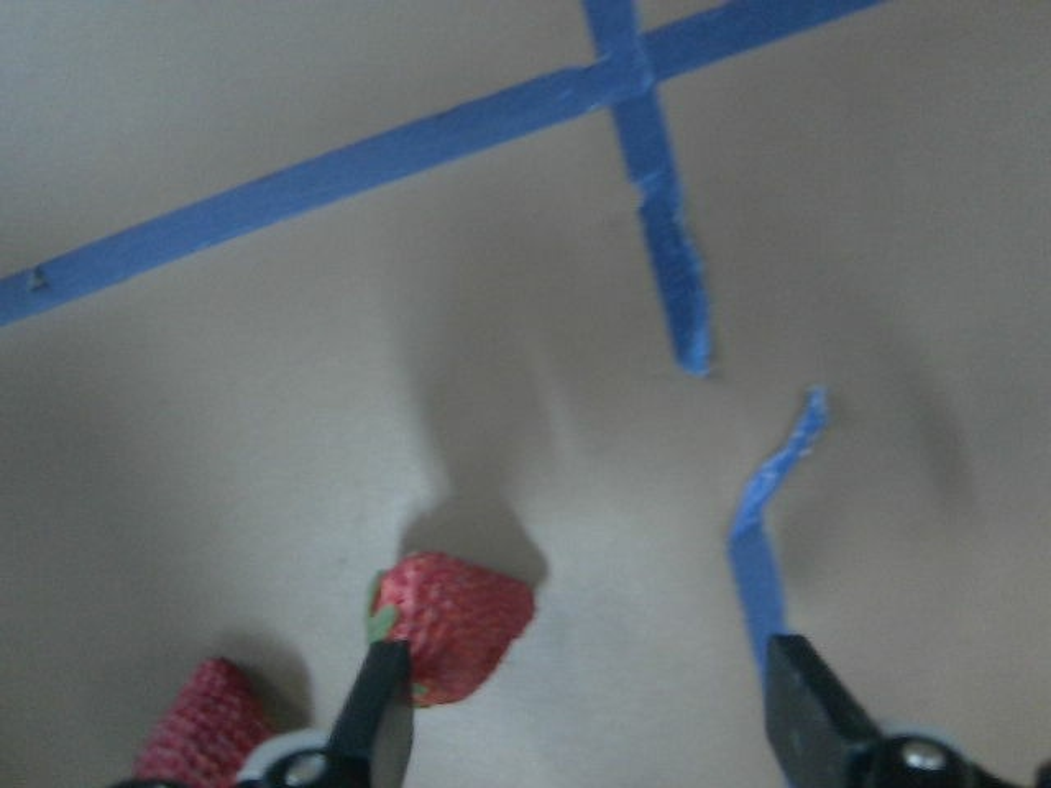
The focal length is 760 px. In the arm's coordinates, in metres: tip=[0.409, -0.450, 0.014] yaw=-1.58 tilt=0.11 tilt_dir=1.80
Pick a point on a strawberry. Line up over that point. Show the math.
Strawberry: pixel (457, 611)
Spot straight below the gripper: (589, 632)
Offset right in the picture ≈ -0.026 m
Offset up in the picture ≈ 0.015 m
Picture right, in the arm's axes = (cos(yaw), sin(yaw)) = (cos(-1.58), sin(-1.58)) = (-0.009, -1.000)
Picture up, in the arm's axes = (-sin(yaw), cos(yaw)) = (1.000, -0.009)
Move = offset right × picture right + offset up × picture up = -0.026 × (-0.009, -1.000) + 0.015 × (1.000, -0.009) = (0.015, 0.026) m
Goal = tip + move = (0.409, -0.450) + (0.015, 0.026) = (0.424, -0.424) m
Distance to move = √(0.015² + 0.026²) = 0.030 m
Lined up before the move (within 0.02 m)? 0.030 ≥ 0.02, so no
